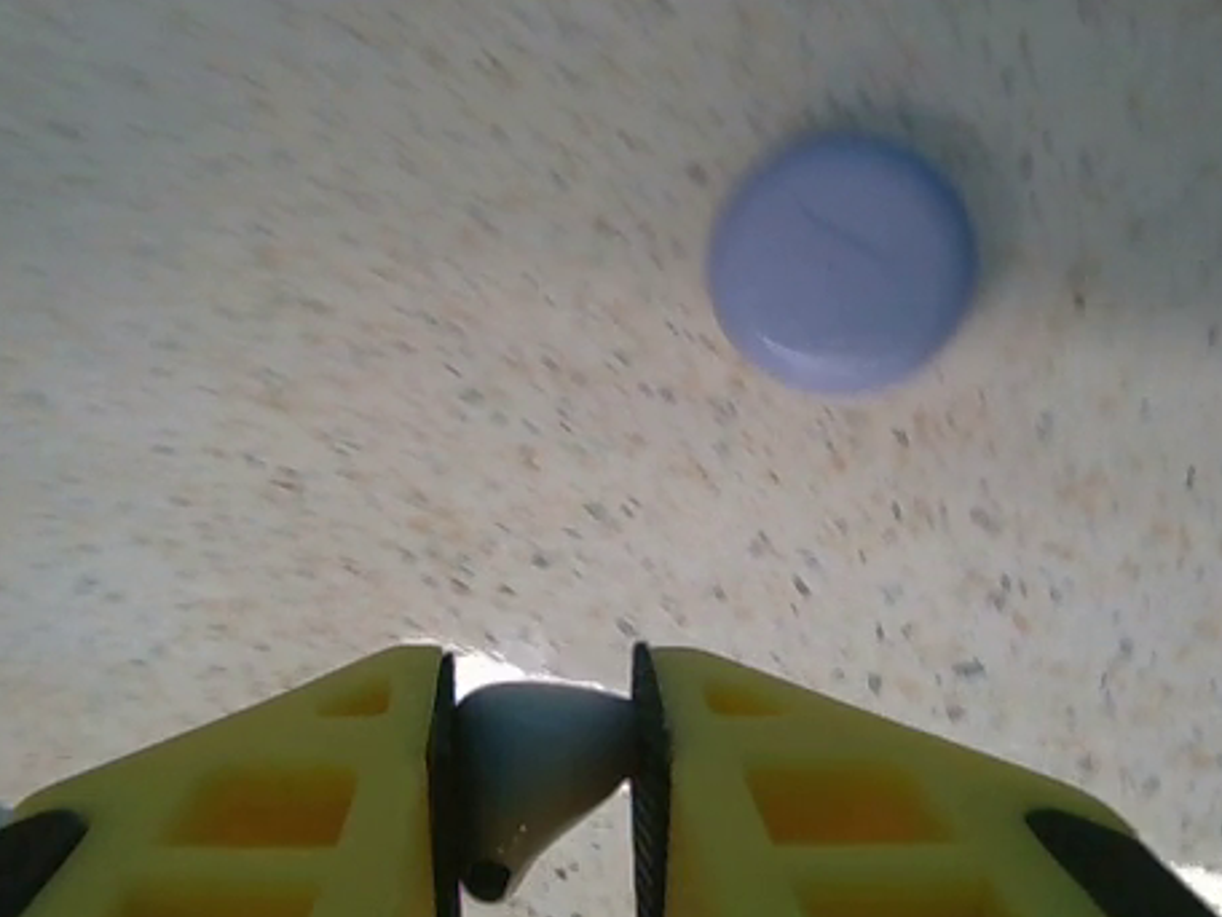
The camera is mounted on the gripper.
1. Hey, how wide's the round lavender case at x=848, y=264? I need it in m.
I'd estimate 0.047 metres.
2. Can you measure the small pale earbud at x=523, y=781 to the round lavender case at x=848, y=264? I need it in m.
The distance is about 0.130 metres.
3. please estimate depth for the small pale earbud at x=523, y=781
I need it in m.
0.081 metres from the camera.
